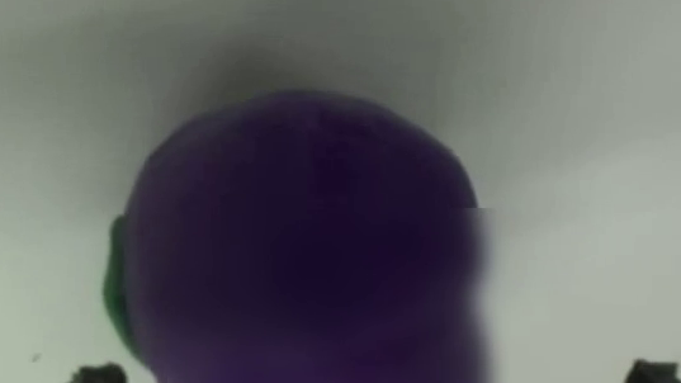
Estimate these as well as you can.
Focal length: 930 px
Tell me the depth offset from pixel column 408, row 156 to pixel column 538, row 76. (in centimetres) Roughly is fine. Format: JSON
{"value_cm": 5}
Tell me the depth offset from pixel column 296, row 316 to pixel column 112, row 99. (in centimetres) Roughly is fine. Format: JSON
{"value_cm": 5}
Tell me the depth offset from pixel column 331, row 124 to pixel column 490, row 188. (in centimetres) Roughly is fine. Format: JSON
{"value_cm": 6}
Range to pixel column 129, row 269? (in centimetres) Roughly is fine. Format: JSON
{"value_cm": 16}
